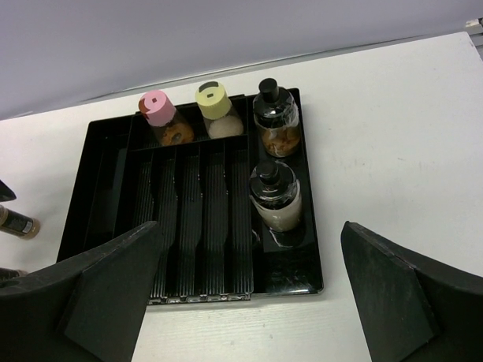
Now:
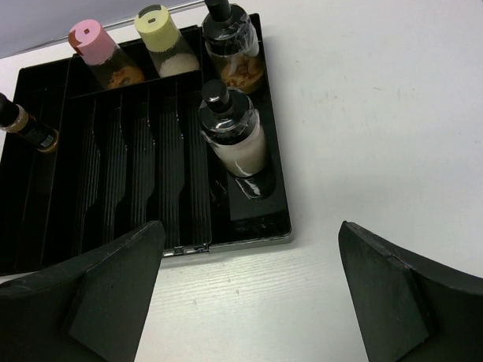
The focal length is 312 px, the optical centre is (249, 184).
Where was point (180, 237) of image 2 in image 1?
[224, 284]
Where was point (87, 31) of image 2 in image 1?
[154, 100]
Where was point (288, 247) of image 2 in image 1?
[318, 299]
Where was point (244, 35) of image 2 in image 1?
[289, 114]
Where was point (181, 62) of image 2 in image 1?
[228, 124]
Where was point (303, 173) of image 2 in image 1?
[333, 231]
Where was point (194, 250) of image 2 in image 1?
[237, 297]
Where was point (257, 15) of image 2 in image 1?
[297, 90]
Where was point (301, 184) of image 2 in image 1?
[331, 241]
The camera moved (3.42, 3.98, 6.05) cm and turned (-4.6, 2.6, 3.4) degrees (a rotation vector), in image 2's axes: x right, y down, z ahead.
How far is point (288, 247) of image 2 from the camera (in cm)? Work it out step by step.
In image 1: (318, 299)
Lens distortion: small
Without the rotation = (318, 299) rotated by (4.6, -2.6, -3.4) degrees = (307, 267)
Parallax in y = 267 - 247 = 20 px
Pixels from centre = 267 - 184 = 83 px
Depth = (focal length * move down - pixels from centre * move ahead) / parallax = (312 * 3.98 - 83 * 6.05) / 20 = (1241.76 - 502.15) / 20 = 739.61 / 20 = 37.0 cm
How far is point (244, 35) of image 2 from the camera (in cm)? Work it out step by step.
In image 1: (289, 114)
Lens distortion: small
Without the rotation = (289, 114) rotated by (4.6, -2.6, -3.4) degrees = (270, 86)
Parallax in y = 86 - 35 = 51 px
Pixels from centre = 86 - 184 = -98 px
Depth = (focal length * move down - pixels from centre * move ahead) / parallax = (312 * 3.98 - (-98) * 6.05) / 51 = (1241.76 - (-592.9)) / 51 = 1834.66 / 51 = 36.0 cm
